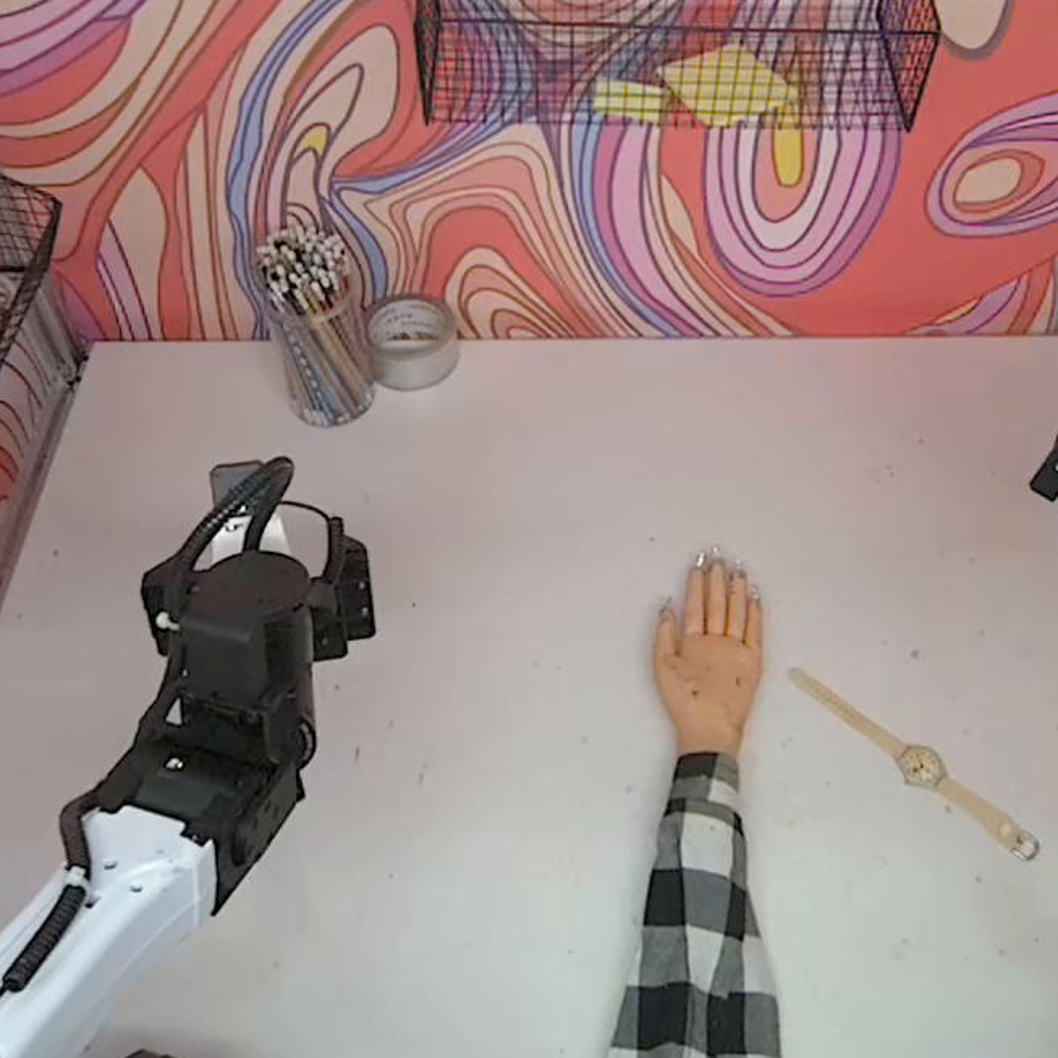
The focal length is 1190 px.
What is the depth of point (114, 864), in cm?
54.5
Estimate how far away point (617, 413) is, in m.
1.247
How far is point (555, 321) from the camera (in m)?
1.259
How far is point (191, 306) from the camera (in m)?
1.232
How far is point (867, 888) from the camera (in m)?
0.879
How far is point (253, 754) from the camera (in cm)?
63.3
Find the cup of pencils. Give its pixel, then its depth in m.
(316, 300), 1.041 m
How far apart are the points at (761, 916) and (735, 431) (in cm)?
57.0
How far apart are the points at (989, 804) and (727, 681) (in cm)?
22.0
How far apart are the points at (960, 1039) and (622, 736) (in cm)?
32.2
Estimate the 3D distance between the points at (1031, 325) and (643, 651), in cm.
58.5
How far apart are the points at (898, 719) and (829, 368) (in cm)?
40.0
